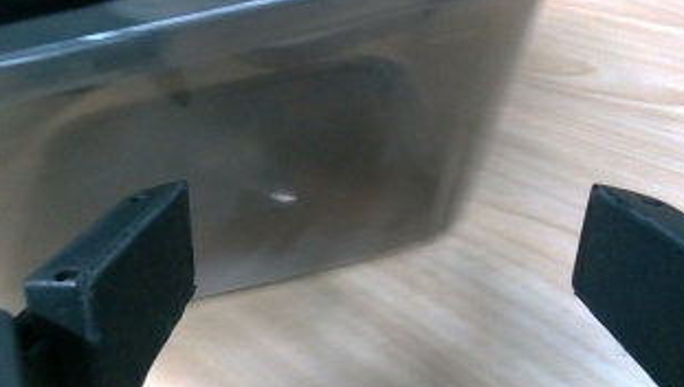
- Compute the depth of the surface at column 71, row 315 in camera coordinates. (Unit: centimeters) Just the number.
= 6.1
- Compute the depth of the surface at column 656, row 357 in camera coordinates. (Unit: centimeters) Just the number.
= 7.5
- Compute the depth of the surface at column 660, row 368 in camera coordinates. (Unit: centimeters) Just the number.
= 7.4
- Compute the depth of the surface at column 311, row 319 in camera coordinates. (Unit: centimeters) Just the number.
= 17.8
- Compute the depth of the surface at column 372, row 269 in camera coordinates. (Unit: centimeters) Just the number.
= 18.7
